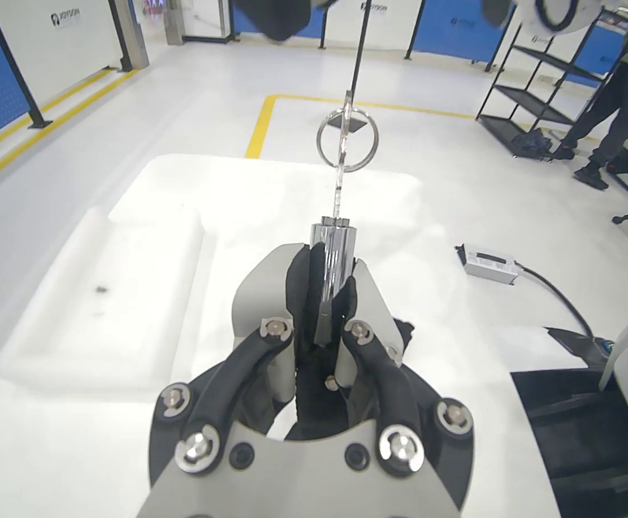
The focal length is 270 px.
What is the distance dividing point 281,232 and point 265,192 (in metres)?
0.116

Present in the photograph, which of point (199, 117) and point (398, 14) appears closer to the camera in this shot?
point (199, 117)

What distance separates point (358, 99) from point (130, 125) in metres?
2.177

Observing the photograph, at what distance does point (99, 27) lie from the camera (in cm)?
238.0

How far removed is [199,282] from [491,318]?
122.9 centimetres

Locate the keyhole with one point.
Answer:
[337,221]

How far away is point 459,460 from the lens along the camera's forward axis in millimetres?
59

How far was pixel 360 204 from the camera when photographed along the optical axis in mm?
530

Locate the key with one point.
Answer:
[341,155]

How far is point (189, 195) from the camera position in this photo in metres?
0.494

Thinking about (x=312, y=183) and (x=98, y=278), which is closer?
(x=98, y=278)

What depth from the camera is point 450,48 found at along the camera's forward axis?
4.428 metres

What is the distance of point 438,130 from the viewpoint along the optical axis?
8.240ft

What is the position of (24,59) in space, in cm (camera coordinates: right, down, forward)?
(-213.0, -148.5, 170.1)

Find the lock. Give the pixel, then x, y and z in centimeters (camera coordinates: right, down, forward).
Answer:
(334, 248), at (0.8, -0.4, 11.0)

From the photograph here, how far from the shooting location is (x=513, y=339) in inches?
27.59

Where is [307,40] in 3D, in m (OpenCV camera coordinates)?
(-0.107, -3.570, 4.362)

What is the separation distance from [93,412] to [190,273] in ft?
0.611

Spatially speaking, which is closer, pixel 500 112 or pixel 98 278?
pixel 98 278

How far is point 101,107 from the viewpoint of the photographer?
2.210 metres
